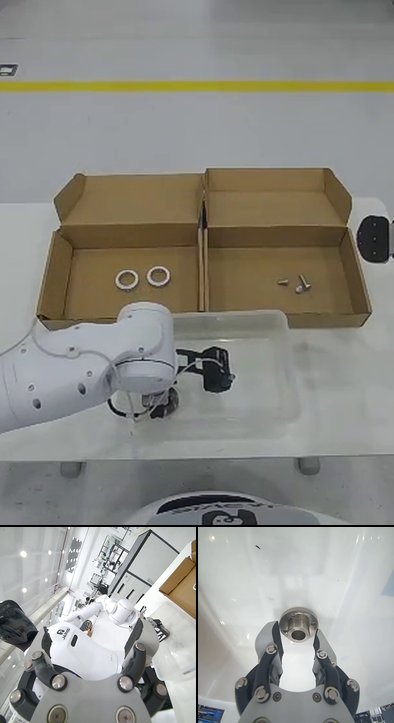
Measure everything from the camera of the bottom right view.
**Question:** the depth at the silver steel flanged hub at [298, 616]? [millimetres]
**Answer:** roughly 121mm

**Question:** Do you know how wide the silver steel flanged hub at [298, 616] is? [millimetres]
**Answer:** roughly 52mm

